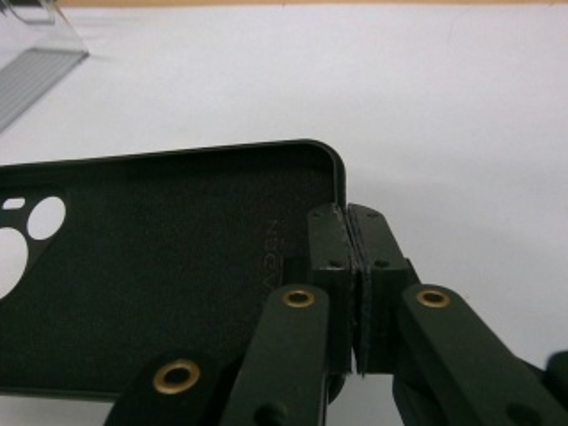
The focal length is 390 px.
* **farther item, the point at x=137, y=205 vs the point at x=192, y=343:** point at x=137, y=205
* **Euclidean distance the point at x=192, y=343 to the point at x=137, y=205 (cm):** 4.8
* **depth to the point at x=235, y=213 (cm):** 10.7
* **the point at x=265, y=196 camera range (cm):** 10.6
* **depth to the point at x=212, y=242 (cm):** 10.5
